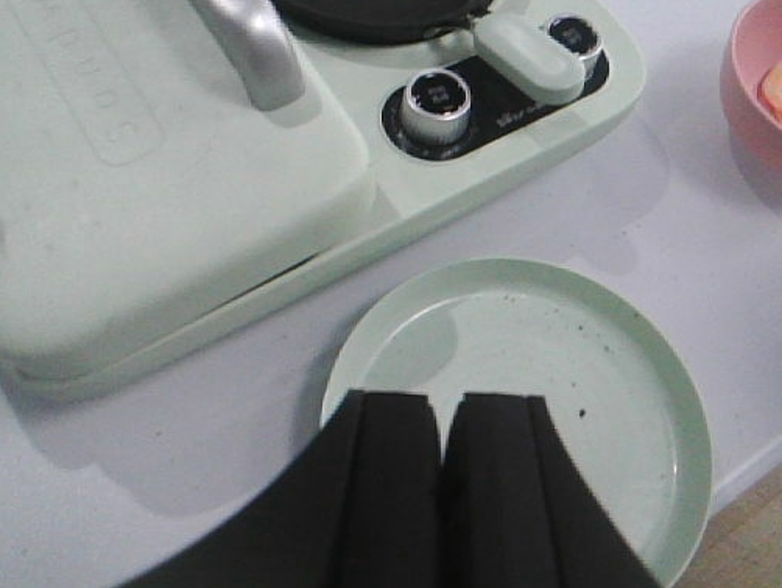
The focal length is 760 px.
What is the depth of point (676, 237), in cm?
44.5
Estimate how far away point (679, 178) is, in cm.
46.6
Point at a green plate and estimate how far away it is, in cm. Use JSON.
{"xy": [482, 325], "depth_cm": 39.6}
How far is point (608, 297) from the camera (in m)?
0.396
